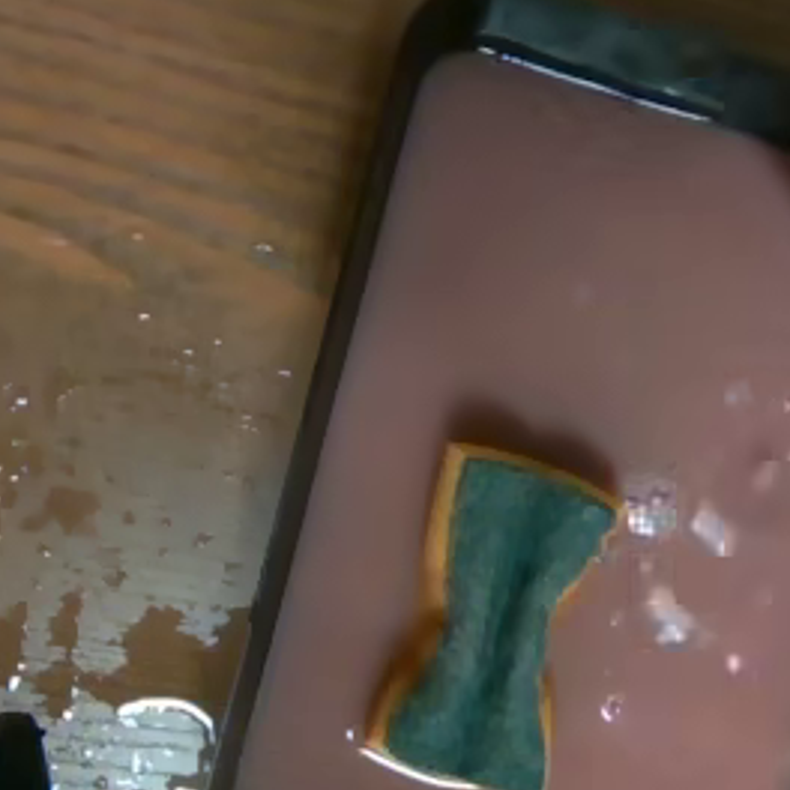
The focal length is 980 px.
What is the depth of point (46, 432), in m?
0.281
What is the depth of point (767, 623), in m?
0.305
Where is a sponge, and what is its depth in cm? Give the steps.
Position in the image: (519, 519)
Endpoints: (449, 783), (534, 462)
Size in the image = √((534 - 449)² + (783 - 462)²) = 332 px
Real size ≈ 9.9 cm
Depth = focal length × real size / size in the image = 980 × 9.9 / 332 = 29.2 cm
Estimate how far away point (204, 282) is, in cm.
28.5
